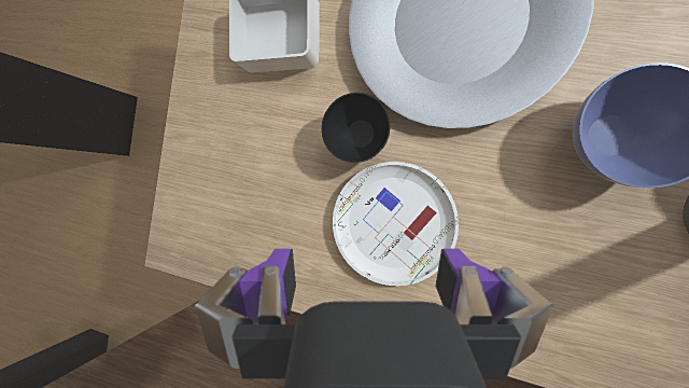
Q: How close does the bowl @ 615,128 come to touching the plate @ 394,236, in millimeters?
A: about 129 mm
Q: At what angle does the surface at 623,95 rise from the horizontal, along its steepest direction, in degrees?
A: about 48°
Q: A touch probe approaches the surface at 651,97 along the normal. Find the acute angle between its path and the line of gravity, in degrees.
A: about 51°
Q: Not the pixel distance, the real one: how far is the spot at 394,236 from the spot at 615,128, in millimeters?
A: about 273 mm
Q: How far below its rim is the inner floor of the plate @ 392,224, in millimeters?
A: about 11 mm
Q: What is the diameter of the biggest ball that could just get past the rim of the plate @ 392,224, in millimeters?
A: about 148 mm
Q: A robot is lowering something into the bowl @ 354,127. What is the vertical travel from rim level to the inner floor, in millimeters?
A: about 42 mm
